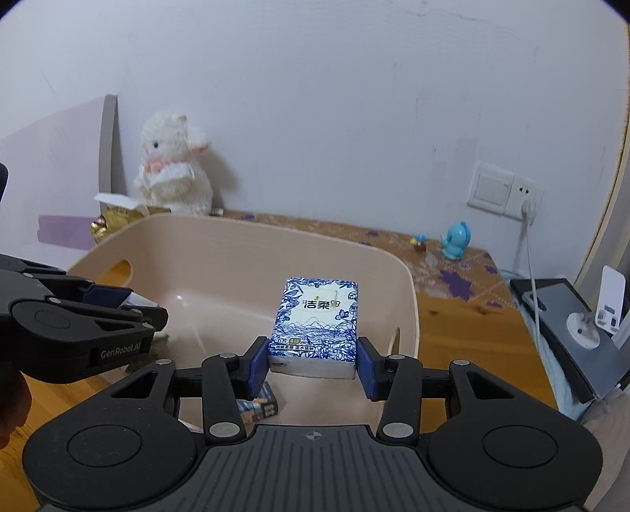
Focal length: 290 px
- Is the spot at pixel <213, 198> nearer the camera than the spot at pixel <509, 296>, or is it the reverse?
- The spot at pixel <509, 296>
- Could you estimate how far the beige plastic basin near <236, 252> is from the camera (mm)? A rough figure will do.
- 304 millimetres
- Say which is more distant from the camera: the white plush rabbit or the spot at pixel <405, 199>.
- The spot at pixel <405, 199>
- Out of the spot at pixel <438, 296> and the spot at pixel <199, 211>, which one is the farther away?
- The spot at pixel <199, 211>
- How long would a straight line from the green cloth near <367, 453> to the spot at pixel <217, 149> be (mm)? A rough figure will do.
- Can't see any green cloth
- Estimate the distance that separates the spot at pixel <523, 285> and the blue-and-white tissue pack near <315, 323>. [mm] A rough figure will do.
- 576 millimetres
